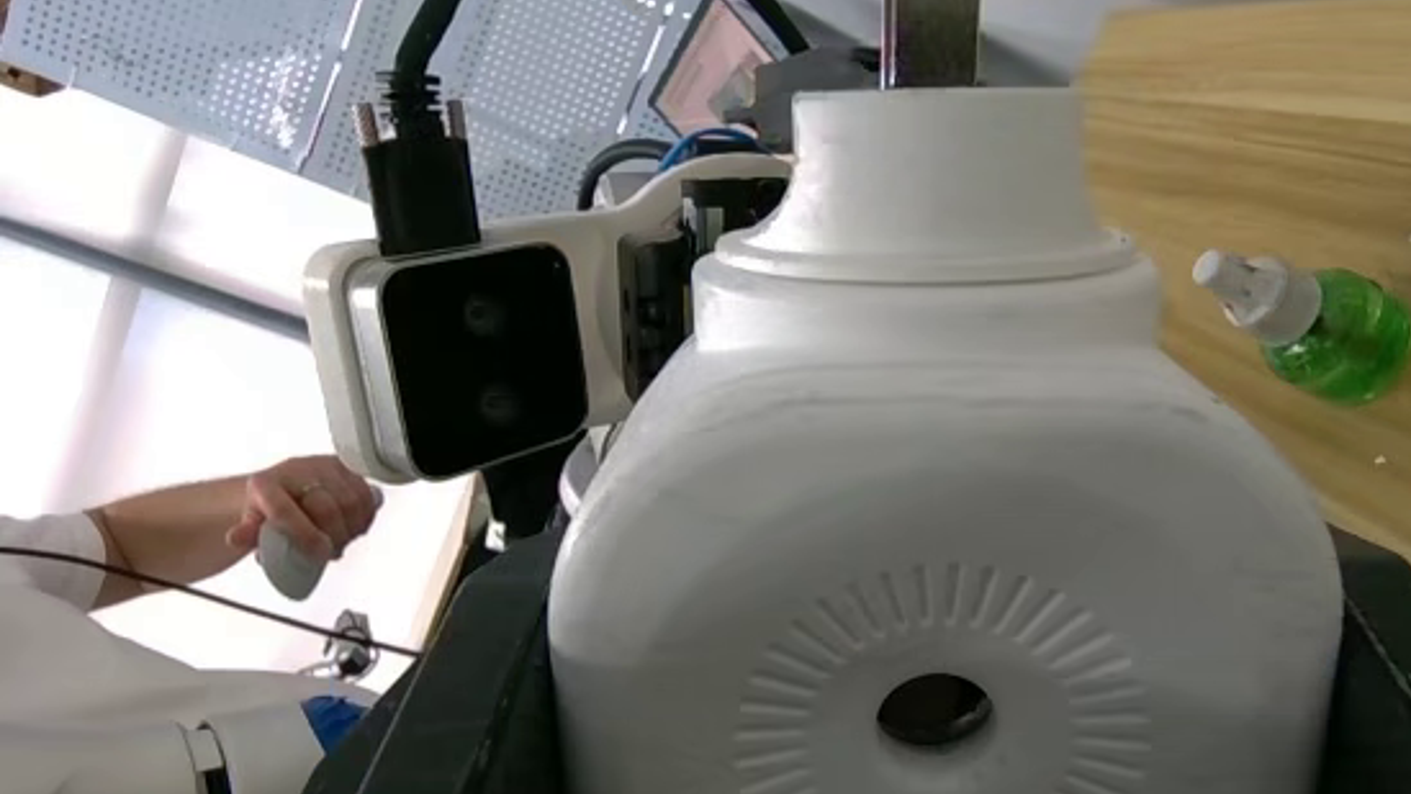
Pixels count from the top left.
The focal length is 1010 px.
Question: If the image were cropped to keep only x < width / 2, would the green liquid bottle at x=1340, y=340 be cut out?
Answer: yes

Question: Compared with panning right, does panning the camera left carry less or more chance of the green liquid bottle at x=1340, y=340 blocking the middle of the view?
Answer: less

